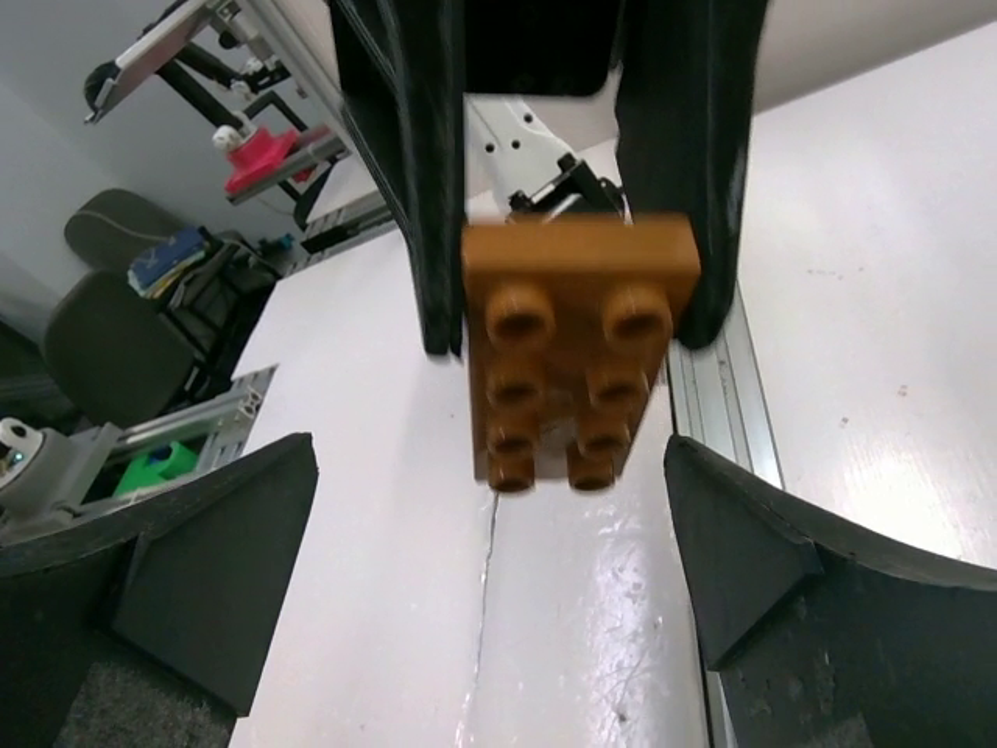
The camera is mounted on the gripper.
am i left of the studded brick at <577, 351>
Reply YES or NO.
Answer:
YES.
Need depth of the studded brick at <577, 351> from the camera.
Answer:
3.7 inches.
